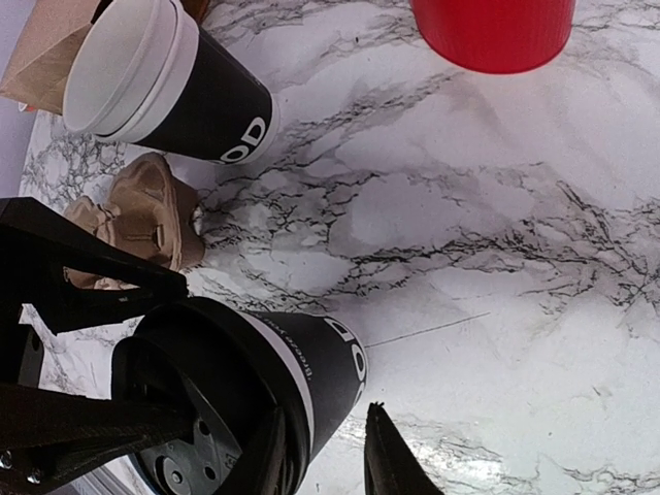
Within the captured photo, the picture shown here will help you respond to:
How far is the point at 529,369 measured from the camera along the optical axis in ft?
0.519

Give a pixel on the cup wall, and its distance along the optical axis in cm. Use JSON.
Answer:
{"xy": [330, 356], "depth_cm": 14.2}

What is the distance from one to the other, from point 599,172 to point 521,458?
6.41 inches

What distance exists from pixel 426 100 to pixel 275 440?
19.4 cm

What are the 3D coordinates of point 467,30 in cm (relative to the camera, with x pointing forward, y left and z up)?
(14.9, -7.5, 11.0)

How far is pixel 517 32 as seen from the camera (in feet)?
0.450

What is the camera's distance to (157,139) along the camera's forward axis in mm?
172

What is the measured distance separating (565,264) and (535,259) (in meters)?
0.017

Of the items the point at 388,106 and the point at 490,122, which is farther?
the point at 388,106

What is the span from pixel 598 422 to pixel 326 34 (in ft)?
1.005

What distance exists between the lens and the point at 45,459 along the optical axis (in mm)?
74

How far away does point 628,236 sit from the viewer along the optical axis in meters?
0.140

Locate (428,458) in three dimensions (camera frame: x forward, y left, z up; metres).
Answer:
(0.176, -0.062, -0.125)

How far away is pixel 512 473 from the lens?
0.502 ft

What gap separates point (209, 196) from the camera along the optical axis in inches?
10.35

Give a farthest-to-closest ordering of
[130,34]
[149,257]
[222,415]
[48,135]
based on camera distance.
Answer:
1. [48,135]
2. [149,257]
3. [130,34]
4. [222,415]

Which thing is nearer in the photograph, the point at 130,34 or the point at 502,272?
the point at 130,34

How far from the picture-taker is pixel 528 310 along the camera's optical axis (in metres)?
0.162
